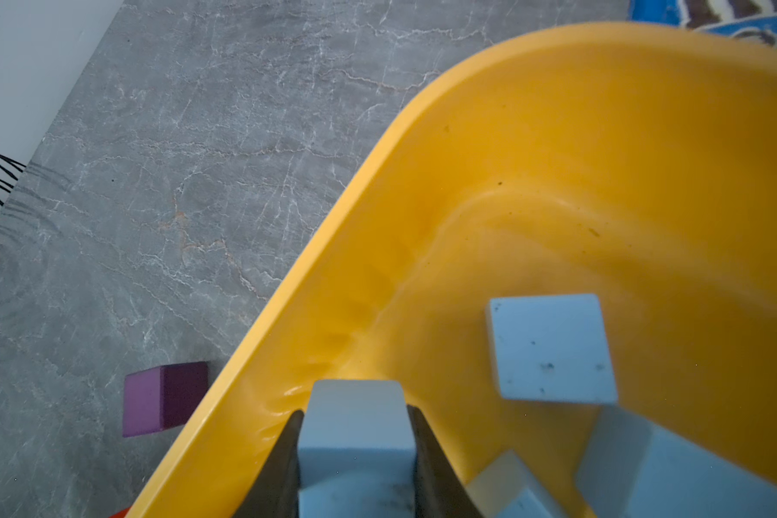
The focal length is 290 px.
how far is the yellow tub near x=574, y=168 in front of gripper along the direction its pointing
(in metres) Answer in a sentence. The approach-axis offset between the TCP and the yellow tub near x=574, y=168 is 0.046m.
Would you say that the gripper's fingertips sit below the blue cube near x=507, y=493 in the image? No.
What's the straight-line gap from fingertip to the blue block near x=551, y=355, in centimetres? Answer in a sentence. From the end effector fingertips to the blue block near x=551, y=355 it is 6.4cm.
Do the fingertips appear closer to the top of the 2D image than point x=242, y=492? Yes.
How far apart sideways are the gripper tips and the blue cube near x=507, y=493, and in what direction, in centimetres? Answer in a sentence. Measured sideways from the fingers, the position of the blue cube near x=507, y=493 is 4.7cm right.
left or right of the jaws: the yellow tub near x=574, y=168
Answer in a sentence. With the gripper as reference, the yellow tub near x=574, y=168 sits to the right.
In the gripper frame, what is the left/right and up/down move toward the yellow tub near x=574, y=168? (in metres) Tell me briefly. The gripper should go 0.080m right and 0.068m up.
